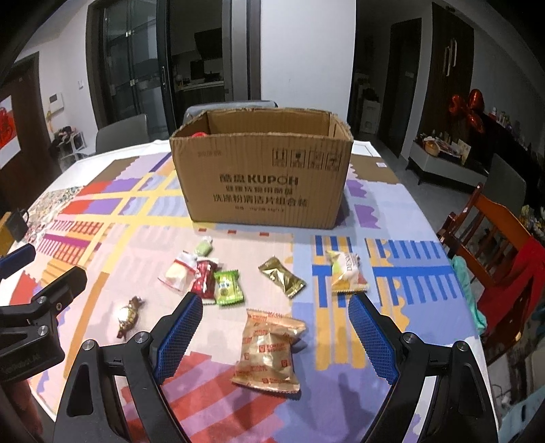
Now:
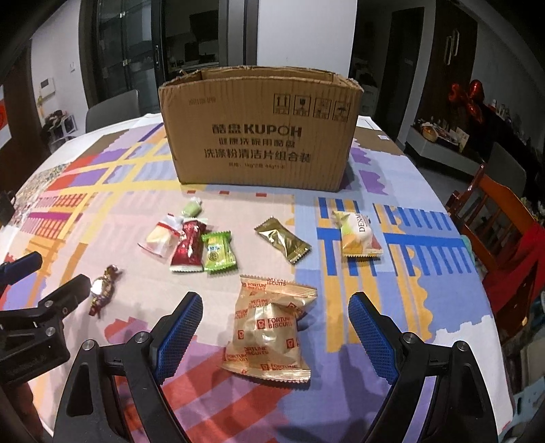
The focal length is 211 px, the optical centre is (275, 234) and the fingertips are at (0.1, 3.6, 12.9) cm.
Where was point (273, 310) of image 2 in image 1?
[271, 338]
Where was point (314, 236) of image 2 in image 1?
[309, 272]
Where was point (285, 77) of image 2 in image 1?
[282, 133]
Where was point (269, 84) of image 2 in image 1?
[268, 140]
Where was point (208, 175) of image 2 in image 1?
[217, 216]
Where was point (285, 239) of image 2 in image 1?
[284, 277]
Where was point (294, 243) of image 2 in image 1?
[292, 280]
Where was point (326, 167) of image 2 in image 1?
[321, 209]
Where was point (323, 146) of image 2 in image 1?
[317, 193]
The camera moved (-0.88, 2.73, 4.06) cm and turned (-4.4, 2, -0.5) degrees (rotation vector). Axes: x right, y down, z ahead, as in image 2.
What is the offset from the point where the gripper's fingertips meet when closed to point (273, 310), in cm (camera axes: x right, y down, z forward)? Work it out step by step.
Match in image 1: (271, 338)
Lens distortion: small
With the camera's turn undone = (271, 338) rotated by (4.4, -2, 0.5) degrees = (263, 319)
Shift in x = 263 - 273 = -10 px
Pixels from centre = 263 - 275 = -12 px
Depth = (focal length * move right - pixels from centre * move ahead) / shift = (211 * (-0.88) - (-12) * 4.06) / (-10) = (-185.68 - (-48.72)) / (-10) = -136.96 / (-10) = 13.7 cm
Right of the camera ~ -0.2 cm
Down from the camera ~ 5.2 cm
From the fingertips = (right, down, depth) - fingertips = (-0.2, 5.2, 13.7) - (0.1, 3.6, 12.9) = (-0.3, 1.6, 0.8) cm
Between the fingers? maybe
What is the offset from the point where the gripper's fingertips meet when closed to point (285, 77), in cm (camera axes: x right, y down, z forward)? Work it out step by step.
Match in image 1: (282, 133)
Lens distortion: too large to triangulate
Estimated depth ~ 16.7 cm
Right of the camera ~ 1.0 cm
Down from the camera ~ -15.6 cm
From the fingertips = (right, down, depth) - fingertips = (1.0, -15.6, 16.7) - (0.1, 3.6, 12.9) = (0.9, -19.2, 3.8) cm
Between the fingers? no
